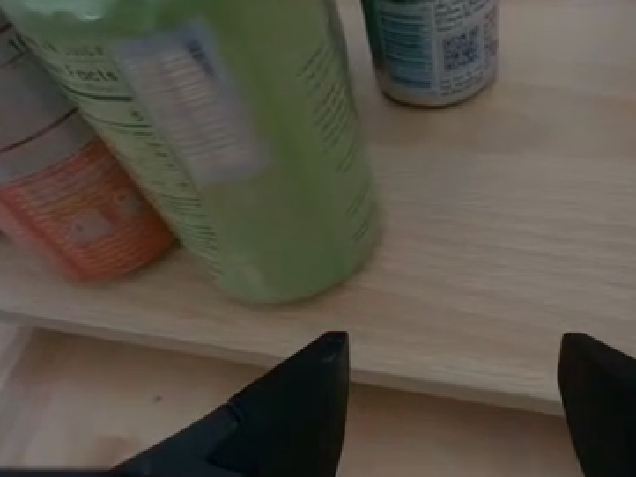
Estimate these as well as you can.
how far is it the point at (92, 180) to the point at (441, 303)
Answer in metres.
About 0.113 m
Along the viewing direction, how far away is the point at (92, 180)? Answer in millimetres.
About 184 mm
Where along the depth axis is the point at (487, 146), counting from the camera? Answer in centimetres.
About 21.6 cm
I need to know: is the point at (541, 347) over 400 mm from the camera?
No
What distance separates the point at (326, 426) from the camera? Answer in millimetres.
About 86 mm
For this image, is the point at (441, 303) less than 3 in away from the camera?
No
